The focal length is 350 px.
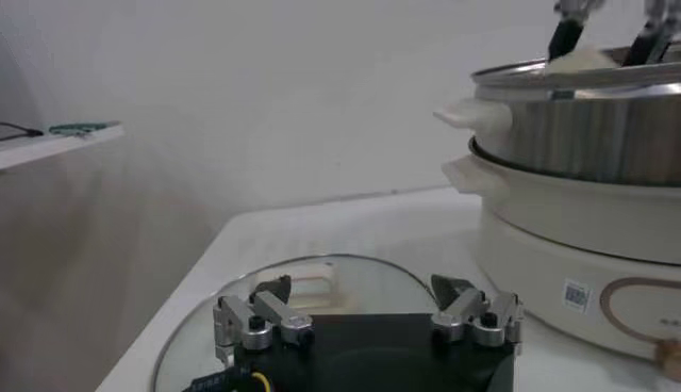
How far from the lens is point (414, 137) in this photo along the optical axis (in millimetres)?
657

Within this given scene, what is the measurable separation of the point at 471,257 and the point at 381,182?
0.283 metres

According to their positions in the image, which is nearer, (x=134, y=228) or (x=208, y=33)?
(x=208, y=33)

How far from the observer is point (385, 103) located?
2.083ft

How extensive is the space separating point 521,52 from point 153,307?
0.910 meters

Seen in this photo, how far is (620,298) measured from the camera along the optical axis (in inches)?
9.96

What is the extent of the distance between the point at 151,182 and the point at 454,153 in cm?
59.3

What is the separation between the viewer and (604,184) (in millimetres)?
230

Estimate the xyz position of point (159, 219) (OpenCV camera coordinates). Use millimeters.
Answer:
(-378, 42, 711)

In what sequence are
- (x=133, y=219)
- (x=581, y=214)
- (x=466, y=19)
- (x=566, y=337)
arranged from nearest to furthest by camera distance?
(x=581, y=214)
(x=566, y=337)
(x=466, y=19)
(x=133, y=219)

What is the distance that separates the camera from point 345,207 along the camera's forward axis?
0.656 meters

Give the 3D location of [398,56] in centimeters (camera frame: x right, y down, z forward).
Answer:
(9.5, -24.7, 60.6)

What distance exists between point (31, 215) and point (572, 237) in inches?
36.34

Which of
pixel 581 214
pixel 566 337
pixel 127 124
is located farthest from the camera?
pixel 127 124

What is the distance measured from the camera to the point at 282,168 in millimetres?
677

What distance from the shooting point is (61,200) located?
69.5cm

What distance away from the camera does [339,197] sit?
69.8cm

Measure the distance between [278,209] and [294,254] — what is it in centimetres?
19.9

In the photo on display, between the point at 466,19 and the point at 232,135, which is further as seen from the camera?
the point at 232,135

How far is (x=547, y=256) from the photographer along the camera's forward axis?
28.6 cm

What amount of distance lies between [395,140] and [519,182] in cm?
38.7

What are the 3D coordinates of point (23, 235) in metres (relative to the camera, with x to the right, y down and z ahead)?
(-0.665, 0.076, 0.719)

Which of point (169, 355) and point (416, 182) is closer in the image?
point (169, 355)
